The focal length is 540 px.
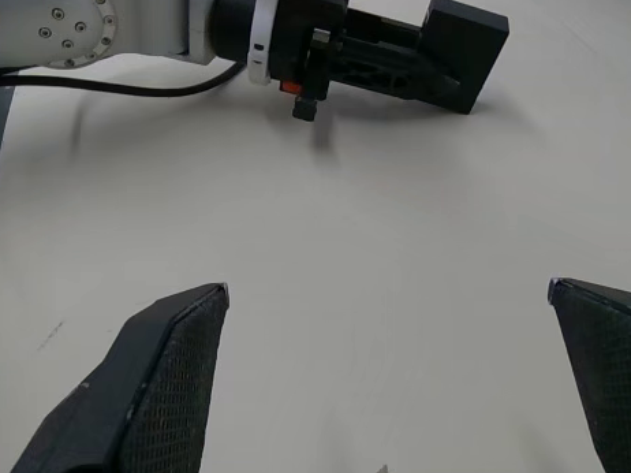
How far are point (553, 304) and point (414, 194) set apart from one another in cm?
17.3

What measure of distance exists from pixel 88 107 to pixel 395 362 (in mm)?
248

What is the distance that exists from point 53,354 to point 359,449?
127 mm

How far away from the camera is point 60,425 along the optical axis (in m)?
0.062

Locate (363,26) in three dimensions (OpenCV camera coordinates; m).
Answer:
(0.026, -0.113, 0.292)

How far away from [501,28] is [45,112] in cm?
26.9

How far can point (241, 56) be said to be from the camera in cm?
29.8

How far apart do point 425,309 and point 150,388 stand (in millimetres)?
168

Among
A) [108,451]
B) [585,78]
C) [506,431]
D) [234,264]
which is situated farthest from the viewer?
[585,78]

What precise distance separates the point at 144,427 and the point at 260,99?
28.9cm

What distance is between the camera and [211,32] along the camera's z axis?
0.291 metres

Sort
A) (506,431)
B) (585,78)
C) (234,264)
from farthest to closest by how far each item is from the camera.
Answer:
(585,78) → (234,264) → (506,431)

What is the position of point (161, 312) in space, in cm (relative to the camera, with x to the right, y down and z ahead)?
(-2.3, 1.2, 8.3)

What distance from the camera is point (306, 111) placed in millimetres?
295

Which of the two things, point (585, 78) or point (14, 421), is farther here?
point (585, 78)

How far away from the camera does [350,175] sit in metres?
0.283

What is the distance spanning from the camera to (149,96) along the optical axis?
33.6 centimetres

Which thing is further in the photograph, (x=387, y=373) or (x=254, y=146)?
(x=254, y=146)

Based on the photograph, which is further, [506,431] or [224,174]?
[224,174]

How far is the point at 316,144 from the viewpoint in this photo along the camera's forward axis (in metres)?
0.302

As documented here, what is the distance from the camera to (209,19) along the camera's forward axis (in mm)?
287

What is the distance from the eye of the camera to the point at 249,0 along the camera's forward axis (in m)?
0.281

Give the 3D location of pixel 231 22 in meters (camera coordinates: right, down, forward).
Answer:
(-0.044, -0.111, 0.285)
